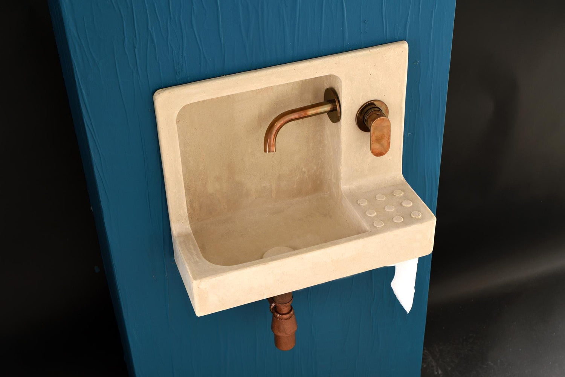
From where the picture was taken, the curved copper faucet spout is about five feet away.
